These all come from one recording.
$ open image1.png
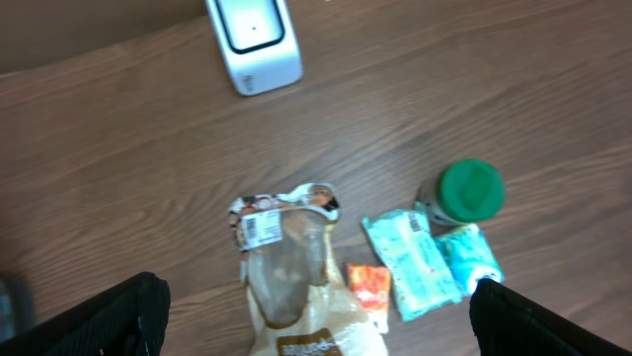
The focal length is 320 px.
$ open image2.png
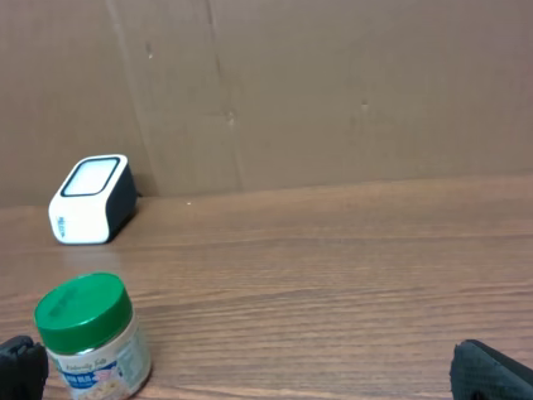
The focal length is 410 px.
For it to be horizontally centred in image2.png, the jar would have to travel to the right.
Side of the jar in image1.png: right.
